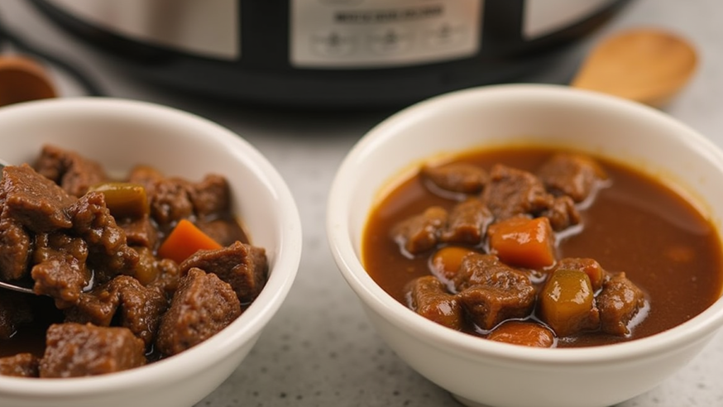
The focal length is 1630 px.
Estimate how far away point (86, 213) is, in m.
0.58
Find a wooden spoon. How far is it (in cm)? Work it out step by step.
Position in the image: (639, 65)
Endpoints: (577, 72), (696, 59)
Size in pixels = √((696 − 577)² + (72 − 59)²) = 120 px
Real size ≈ 5.6 cm
Distance from the camera = focal length × real size / size in pixels = 1630 × 5.6 / 120 = 76.1 cm
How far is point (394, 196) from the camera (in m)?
0.66
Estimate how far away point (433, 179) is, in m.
0.66
